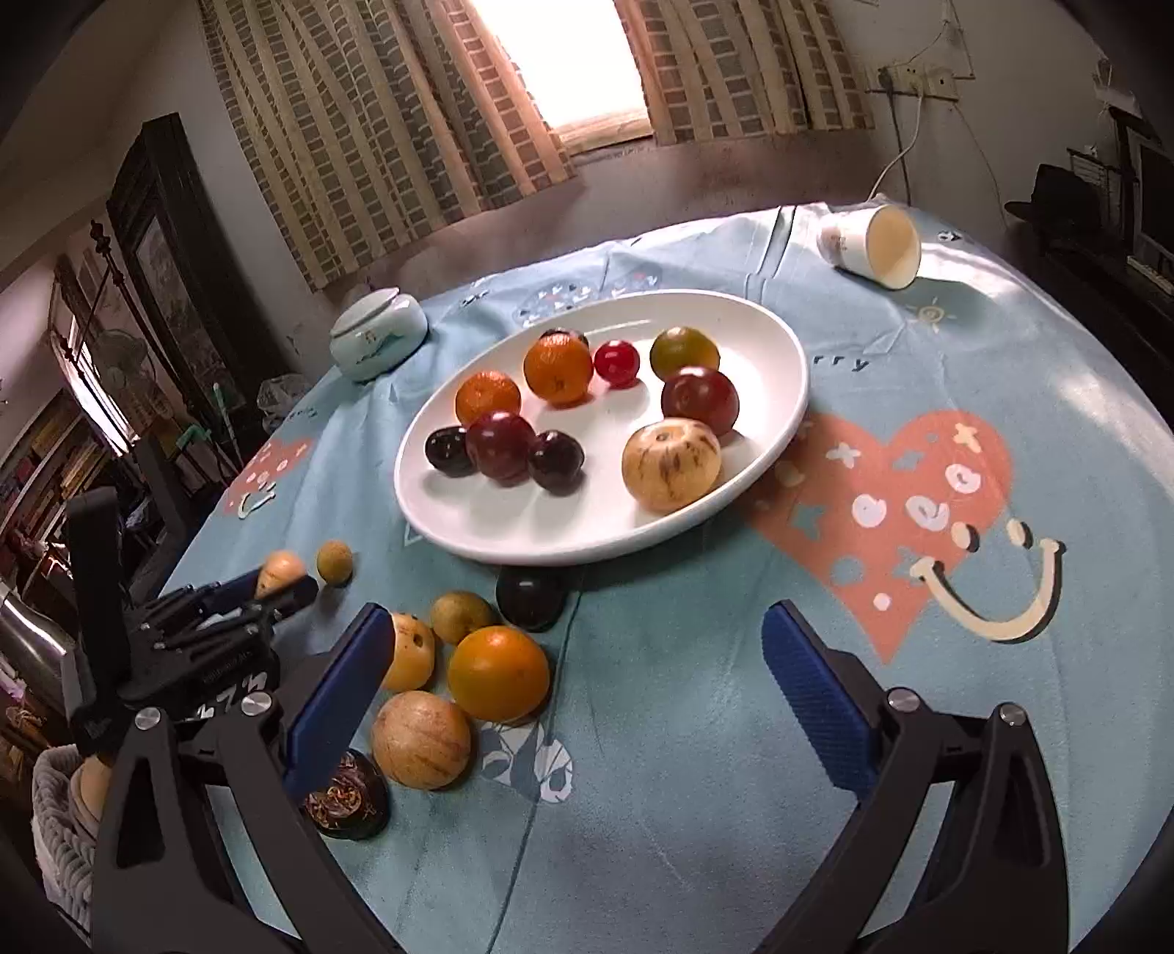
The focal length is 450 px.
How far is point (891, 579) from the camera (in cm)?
14.5
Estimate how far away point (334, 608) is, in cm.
24.5
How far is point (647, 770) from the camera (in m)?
0.132
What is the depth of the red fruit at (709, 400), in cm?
22.5
